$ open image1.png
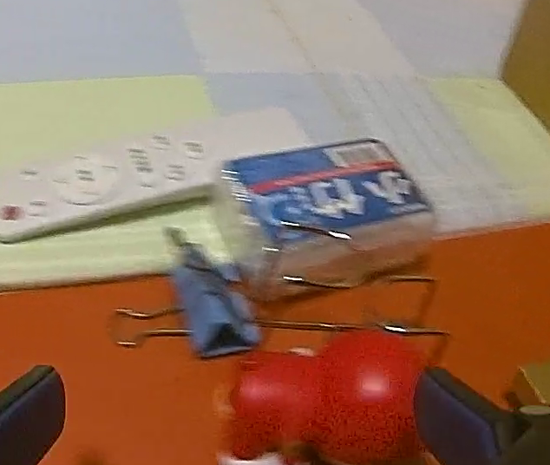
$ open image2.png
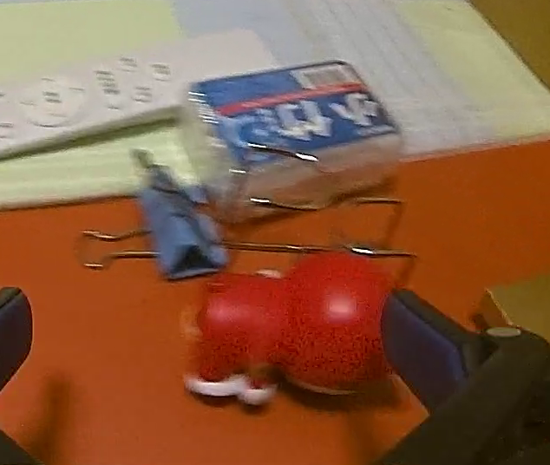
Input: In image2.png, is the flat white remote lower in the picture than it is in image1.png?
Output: No
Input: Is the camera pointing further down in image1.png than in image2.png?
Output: No
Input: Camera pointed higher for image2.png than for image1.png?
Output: No
